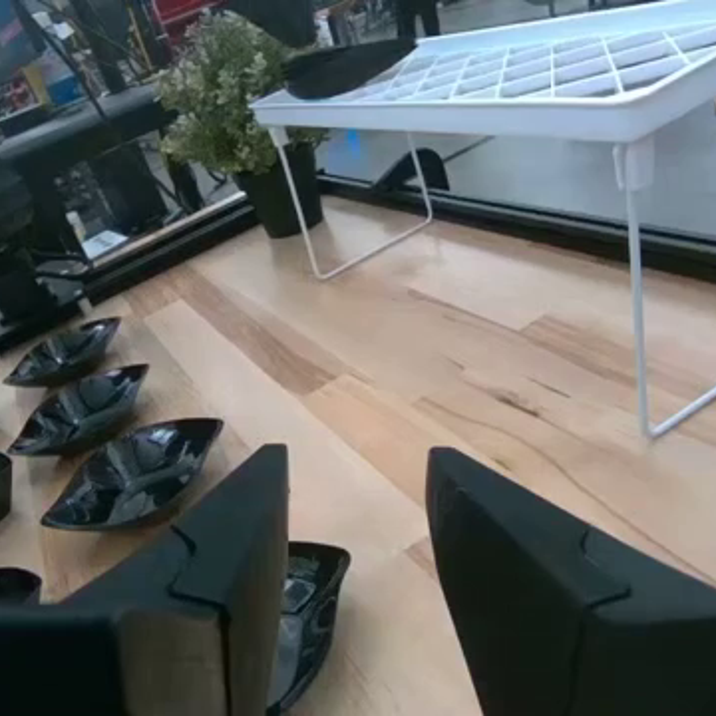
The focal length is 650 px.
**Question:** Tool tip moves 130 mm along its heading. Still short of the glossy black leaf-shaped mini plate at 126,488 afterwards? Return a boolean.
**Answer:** true

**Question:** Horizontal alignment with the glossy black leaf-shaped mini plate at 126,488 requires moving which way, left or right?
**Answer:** My answer: left.

